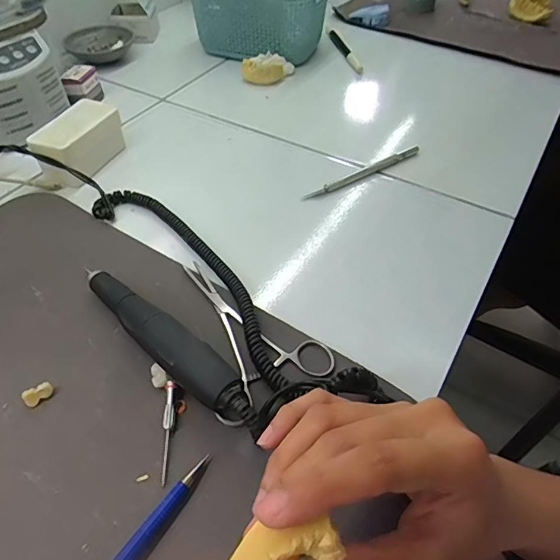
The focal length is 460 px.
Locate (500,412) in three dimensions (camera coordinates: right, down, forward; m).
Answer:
(0.526, 0.317, 1.112)

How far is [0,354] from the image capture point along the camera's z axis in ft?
0.989

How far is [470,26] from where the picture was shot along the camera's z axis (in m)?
0.704

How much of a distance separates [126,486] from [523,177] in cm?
80.1

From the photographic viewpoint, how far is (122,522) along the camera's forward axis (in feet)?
0.774

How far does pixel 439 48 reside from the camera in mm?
632

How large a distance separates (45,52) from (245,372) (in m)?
0.385

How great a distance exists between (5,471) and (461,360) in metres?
1.084

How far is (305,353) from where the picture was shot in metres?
0.304

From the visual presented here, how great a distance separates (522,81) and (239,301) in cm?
52.4

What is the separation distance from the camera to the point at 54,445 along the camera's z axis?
0.863 feet

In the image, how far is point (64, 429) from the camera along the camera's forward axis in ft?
0.884

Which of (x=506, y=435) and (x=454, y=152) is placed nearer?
(x=454, y=152)

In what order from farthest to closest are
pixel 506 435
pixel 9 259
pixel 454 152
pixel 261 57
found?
pixel 506 435
pixel 454 152
pixel 261 57
pixel 9 259

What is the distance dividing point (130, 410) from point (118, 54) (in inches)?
20.18

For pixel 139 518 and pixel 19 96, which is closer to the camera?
pixel 139 518

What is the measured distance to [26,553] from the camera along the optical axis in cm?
22.5

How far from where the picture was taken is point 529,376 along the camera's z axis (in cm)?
111.7

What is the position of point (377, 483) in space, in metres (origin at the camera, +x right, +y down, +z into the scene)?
(0.034, 0.071, 0.161)

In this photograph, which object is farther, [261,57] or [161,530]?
[261,57]

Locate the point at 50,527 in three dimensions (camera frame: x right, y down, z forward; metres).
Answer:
(-0.118, 0.127, 0.235)

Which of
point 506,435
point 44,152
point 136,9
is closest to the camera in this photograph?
point 44,152

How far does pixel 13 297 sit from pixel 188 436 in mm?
173
